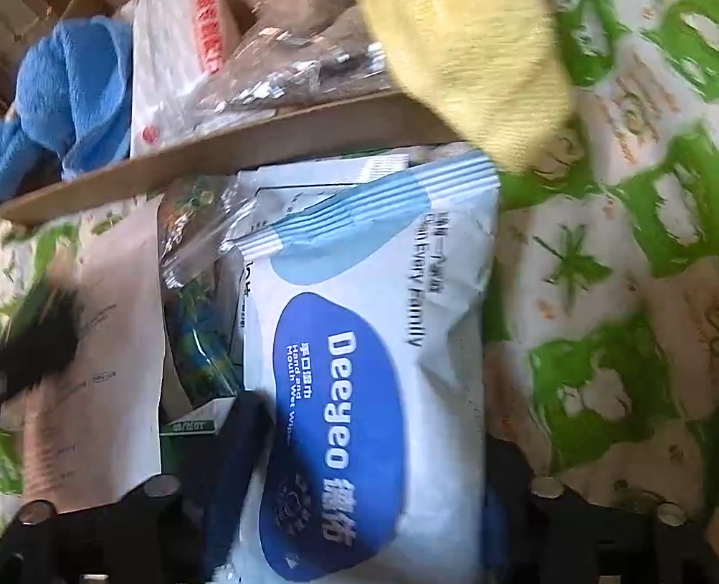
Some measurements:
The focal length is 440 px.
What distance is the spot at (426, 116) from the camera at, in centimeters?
12.2 centimeters.
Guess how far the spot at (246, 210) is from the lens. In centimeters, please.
14.0 centimeters.
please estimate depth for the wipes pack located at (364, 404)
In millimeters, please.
91 millimeters.
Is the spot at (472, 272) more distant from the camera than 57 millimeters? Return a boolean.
True
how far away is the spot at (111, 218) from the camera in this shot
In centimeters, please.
19.0 centimeters.
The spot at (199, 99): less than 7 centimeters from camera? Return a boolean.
False
